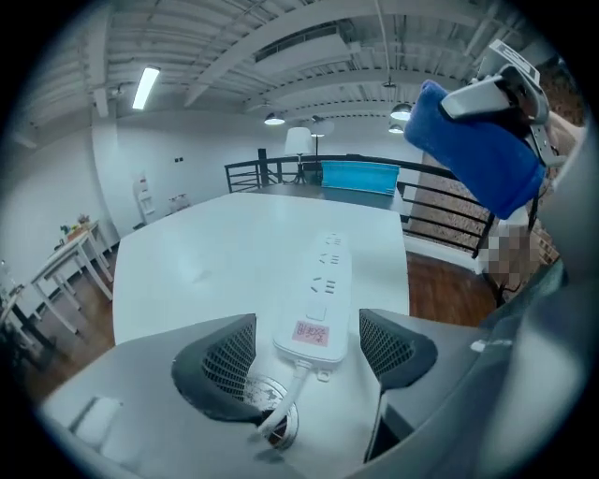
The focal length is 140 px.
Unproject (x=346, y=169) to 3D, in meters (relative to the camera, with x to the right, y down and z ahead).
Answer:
(0.232, -0.375, 0.675)

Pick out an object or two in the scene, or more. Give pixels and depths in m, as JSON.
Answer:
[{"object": "white table", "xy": [215, 262], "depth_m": 0.209}, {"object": "white power strip", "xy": [325, 297], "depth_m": 0.095}]

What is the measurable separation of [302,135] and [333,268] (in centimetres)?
90.9

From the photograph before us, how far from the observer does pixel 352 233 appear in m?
0.278

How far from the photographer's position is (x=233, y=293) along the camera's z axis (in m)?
0.156

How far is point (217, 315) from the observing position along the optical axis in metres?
0.128

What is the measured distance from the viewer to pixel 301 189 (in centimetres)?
72.7

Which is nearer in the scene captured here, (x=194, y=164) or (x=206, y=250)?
(x=206, y=250)

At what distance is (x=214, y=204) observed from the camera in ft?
1.779

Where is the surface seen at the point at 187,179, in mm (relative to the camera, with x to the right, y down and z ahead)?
(-2762, -1495, 2681)

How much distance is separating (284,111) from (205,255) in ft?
18.052

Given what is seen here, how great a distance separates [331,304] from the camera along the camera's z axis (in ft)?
0.292

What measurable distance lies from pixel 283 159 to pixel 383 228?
187.9 cm

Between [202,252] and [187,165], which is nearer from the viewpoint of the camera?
[202,252]

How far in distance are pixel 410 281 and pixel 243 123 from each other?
507.8 centimetres

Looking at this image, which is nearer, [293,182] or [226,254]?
[226,254]

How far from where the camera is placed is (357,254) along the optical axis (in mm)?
214

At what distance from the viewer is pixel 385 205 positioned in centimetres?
46.9
